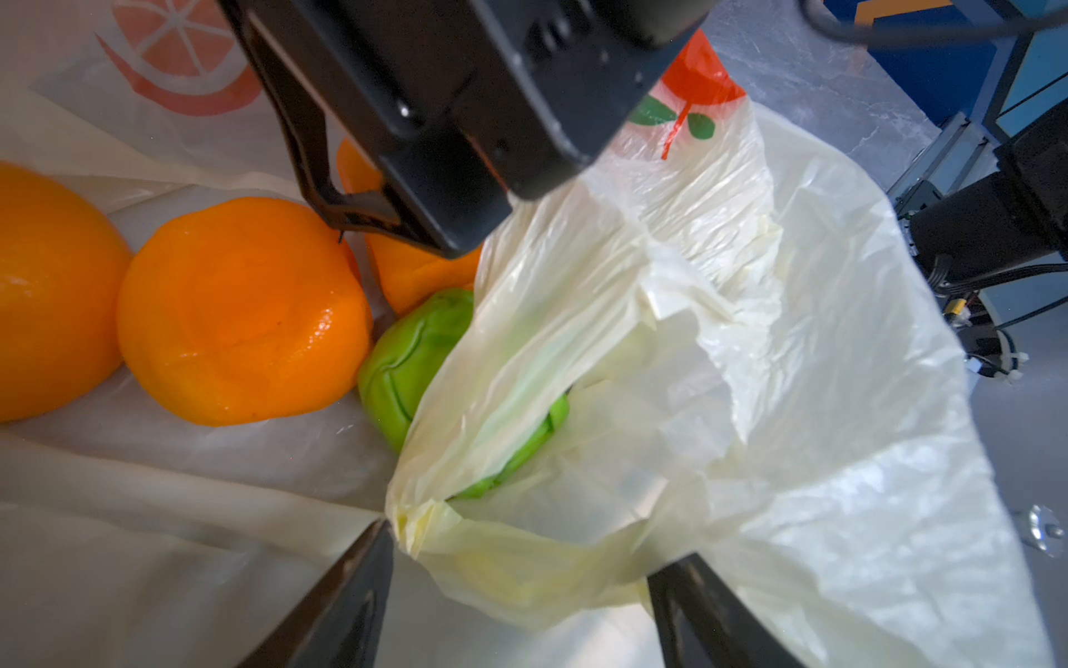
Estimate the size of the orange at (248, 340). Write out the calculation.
Real size: about 6.7 cm
Opposite edges: (207, 209), (273, 417)
Size in the image = sqrt((273 - 207)^2 + (417 - 209)^2) = 218 px
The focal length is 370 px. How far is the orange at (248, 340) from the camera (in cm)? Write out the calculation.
Distance = focal length * real size / size in the image = 370 * 6.7 / 218 = 11.4 cm
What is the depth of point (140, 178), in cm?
16.0
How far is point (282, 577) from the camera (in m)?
0.132
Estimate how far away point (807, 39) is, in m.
0.399
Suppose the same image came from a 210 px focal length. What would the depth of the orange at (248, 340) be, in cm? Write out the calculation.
Distance = focal length * real size / size in the image = 210 * 6.7 / 218 = 6.5 cm
